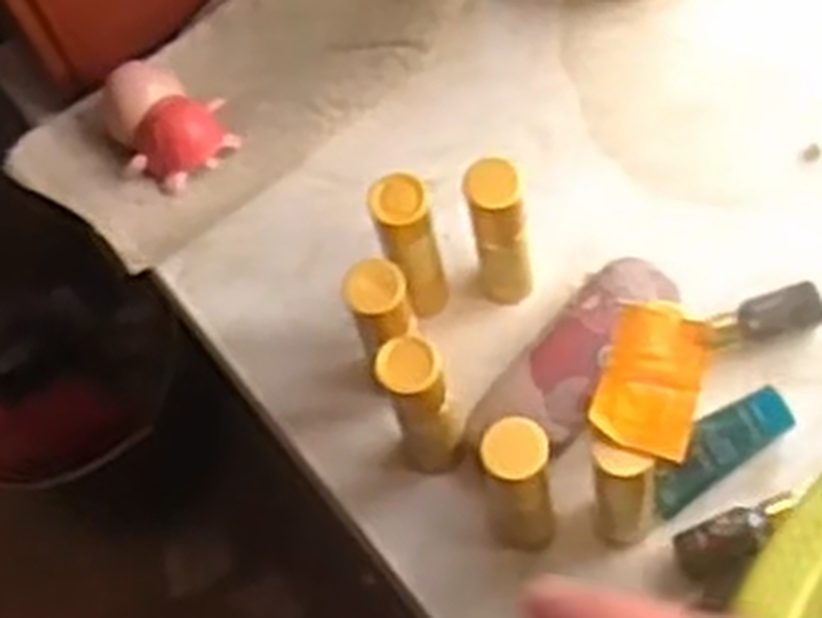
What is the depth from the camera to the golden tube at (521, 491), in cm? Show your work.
Edges: (512, 416), (523, 551)
Real size parallel to the image plane ~ 7.1 cm
Apparent size = sqrt((523 - 512)**2 + (551 - 416)**2) = 135 px
Focal length ~ 1520 px
Depth = focal length * real size / apparent size = 1520 * 7.1 / 135 = 79.9 cm
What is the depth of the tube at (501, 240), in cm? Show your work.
Edges: (486, 157), (513, 305)
Real size parallel to the image plane ~ 8.6 cm
Apparent size = sqrt((513 - 486)**2 + (305 - 157)**2) = 150 px
Depth = focal length * real size / apparent size = 1520 * 8.6 / 150 = 87.1 cm
